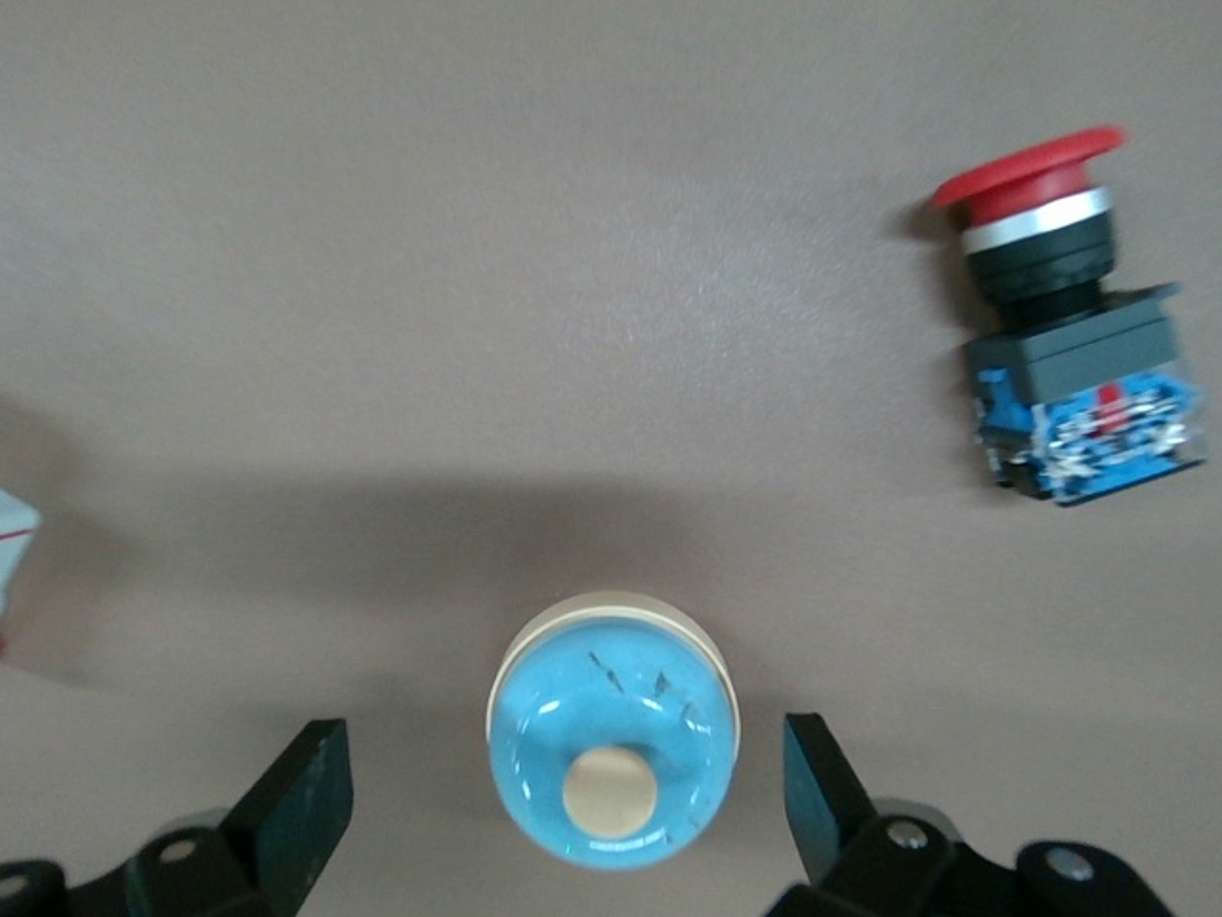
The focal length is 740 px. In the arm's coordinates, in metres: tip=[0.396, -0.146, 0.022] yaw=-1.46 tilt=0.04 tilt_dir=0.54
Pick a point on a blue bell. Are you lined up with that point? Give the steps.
Blue bell: at (611, 759)
Spot straight below the gripper: (566, 730)
Error right in the image ≈ 0.010 m
Error up in the image ≈ -0.002 m
Image right, in the arm's axes = (cos(yaw), sin(yaw)) = (cos(-1.46), sin(-1.46)) = (0.111, -0.994)
Image up, in the arm's axes = (-sin(yaw), cos(yaw)) = (0.994, 0.111)
Move = error right × image right + error up × image up = 0.010 × (0.111, -0.994) + (-0.002) × (0.994, 0.111) = (-0.001, -0.010) m
Goal = tip + move = (0.396, -0.146) + (-0.001, -0.010) = (0.395, -0.156) m
Distance to move = √((-0.001)² + (-0.010)²) = 0.010 m
Lined up (within 0.02 m)? 0.010 < 0.02, so yes
